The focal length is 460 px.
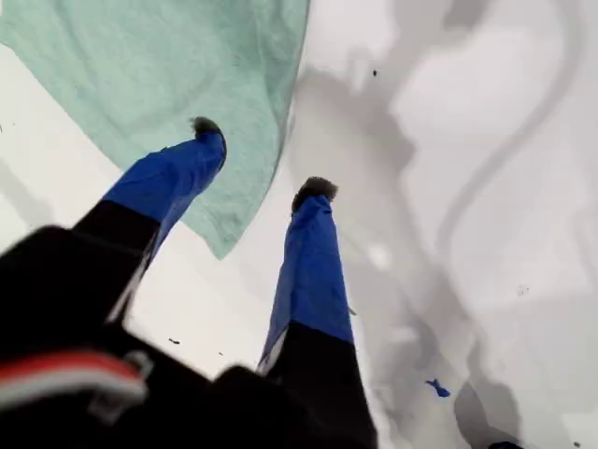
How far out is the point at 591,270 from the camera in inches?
8.52

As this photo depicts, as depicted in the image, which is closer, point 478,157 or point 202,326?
point 478,157

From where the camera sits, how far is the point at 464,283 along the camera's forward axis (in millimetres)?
257

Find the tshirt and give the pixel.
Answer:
(169, 65)

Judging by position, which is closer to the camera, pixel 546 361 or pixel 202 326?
pixel 546 361

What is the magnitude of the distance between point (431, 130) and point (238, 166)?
13.2 centimetres

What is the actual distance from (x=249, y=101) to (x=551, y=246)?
19.0cm

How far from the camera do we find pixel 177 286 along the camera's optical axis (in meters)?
0.367

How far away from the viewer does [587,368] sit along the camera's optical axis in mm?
234

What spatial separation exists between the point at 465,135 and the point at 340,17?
8.7cm

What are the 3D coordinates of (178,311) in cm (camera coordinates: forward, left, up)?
(37.4, 9.5, -7.1)

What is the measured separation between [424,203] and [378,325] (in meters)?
0.091

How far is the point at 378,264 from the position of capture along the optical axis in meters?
0.290

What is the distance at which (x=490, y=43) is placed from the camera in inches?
8.19

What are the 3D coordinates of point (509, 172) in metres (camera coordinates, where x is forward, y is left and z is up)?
(0.226, -0.105, 0.026)

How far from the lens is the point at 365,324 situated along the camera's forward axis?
1.010 ft

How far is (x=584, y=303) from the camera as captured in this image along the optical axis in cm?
22.3
